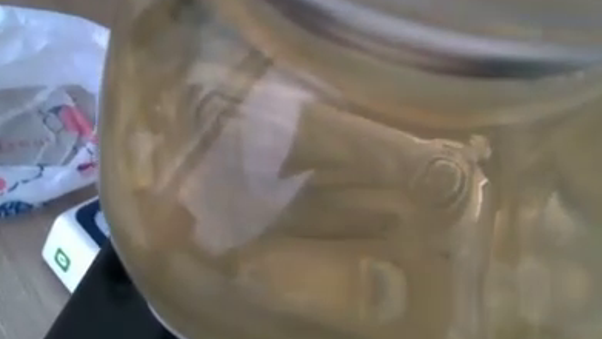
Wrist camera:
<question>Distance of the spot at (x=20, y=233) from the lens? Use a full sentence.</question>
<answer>The estimated depth of the spot at (x=20, y=233) from the camera is 442 mm.</answer>
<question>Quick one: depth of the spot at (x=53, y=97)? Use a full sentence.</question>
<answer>The distance between the lens and the spot at (x=53, y=97) is 569 mm.</answer>
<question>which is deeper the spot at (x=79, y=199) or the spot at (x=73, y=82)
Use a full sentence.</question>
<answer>Depth comparison of the spot at (x=79, y=199) and the spot at (x=73, y=82): the farther is the spot at (x=73, y=82).</answer>
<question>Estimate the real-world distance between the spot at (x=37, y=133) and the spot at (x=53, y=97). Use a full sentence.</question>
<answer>As the crow flies, the spot at (x=37, y=133) to the spot at (x=53, y=97) is 56 mm.</answer>
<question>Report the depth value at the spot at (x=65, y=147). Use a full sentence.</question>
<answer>From the viewpoint of this photo, the spot at (x=65, y=147) is 535 mm away.</answer>
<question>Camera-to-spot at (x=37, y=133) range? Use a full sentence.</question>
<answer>The spot at (x=37, y=133) appears at a camera distance of 534 mm.</answer>
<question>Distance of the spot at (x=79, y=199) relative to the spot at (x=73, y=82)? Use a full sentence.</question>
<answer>The spot at (x=73, y=82) and the spot at (x=79, y=199) are 169 mm apart.</answer>
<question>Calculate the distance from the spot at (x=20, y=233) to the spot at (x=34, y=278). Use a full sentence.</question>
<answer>A straight line from the spot at (x=20, y=233) to the spot at (x=34, y=278) would be 48 mm long.</answer>
